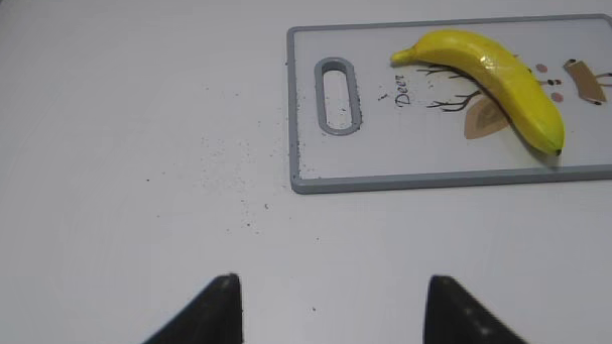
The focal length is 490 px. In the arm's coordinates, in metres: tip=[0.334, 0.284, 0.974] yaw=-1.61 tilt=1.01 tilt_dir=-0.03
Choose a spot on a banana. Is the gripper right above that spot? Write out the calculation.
Banana: at (473, 53)
Spot straight below the gripper: below the picture
Offset right in the picture ≈ 0.133 m
Offset up in the picture ≈ 0.333 m
Picture right, in the arm's axes = (cos(yaw), sin(yaw)) = (cos(-1.61), sin(-1.61)) = (-0.039, -0.999)
Picture up, in the arm's axes = (-sin(yaw), cos(yaw)) = (0.999, -0.039)
Move = offset right × picture right + offset up × picture up = 0.133 × (-0.039, -0.999) + 0.333 × (0.999, -0.039) = (0.327, -0.146) m
Target = tip + move = (0.334, 0.284) + (0.327, -0.146) = (0.661, 0.138) m
Distance to move = √(0.327² + (-0.146)²) = 0.358 m
Lined up (within 0.02 m)? 0.358 ≥ 0.02, so no
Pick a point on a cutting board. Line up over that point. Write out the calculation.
Cutting board: at (416, 125)
Spot straight below the gripper: below the picture
Offset right in the picture ≈ 0.077 m
Offset up in the picture ≈ 0.270 m
Picture right, in the arm's axes = (cos(yaw), sin(yaw)) = (cos(-1.61), sin(-1.61)) = (-0.039, -0.999)
Picture up, in the arm's axes = (-sin(yaw), cos(yaw)) = (0.999, -0.039)
Move = offset right × picture right + offset up × picture up = 0.077 × (-0.039, -0.999) + 0.270 × (0.999, -0.039) = (0.267, -0.087) m
Target = tip + move = (0.334, 0.284) + (0.267, -0.087) = (0.601, 0.197) m
Distance to move = √(0.267² + (-0.087)²) = 0.281 m
Lined up already (within 0.02 m)? 0.281 ≥ 0.02, so no
